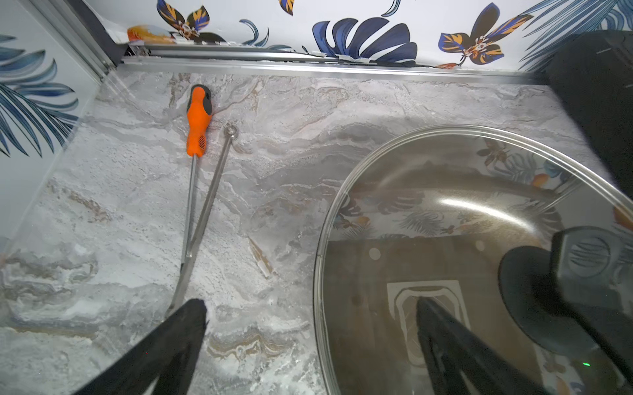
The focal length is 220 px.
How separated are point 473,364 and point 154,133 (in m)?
0.40

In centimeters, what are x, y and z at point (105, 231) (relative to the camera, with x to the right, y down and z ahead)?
(-25.0, 5.1, 26.7)

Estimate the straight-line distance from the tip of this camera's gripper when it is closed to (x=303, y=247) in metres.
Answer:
0.17

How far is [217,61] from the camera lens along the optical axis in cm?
40.5

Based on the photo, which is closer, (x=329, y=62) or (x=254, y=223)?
(x=254, y=223)

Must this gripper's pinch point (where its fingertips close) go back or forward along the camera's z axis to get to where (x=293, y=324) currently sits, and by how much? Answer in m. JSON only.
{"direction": "forward", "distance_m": 0.138}

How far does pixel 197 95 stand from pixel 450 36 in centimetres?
43.4

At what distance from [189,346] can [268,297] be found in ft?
0.55

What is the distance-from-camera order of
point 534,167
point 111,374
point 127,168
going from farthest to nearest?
point 127,168 > point 534,167 > point 111,374

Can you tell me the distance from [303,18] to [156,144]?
30.7 cm

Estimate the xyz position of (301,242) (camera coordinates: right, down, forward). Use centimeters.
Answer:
(-1.3, 6.3, 27.0)

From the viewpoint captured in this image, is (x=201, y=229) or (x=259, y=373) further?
(x=201, y=229)

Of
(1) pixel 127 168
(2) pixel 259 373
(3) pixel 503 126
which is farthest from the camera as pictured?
(3) pixel 503 126

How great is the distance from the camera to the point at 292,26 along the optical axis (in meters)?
0.40

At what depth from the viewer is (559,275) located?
0.13 metres

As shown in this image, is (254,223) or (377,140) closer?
(254,223)

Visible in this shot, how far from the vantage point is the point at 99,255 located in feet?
0.84

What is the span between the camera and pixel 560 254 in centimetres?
12.8

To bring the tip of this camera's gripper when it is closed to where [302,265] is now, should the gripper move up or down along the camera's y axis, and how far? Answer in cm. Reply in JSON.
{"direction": "down", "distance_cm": 3.6}

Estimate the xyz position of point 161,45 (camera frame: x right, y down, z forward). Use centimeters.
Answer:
(-30.1, -26.4, 44.0)

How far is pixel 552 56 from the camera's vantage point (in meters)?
0.41

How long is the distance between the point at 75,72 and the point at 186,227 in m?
0.34

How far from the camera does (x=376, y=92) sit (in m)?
0.38

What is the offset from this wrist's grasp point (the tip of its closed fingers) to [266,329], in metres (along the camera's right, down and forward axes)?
(-0.047, 0.089, 0.136)

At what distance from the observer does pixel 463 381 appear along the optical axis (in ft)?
0.25

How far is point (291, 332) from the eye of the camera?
230 mm

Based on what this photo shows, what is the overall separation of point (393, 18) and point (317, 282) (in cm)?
41.0
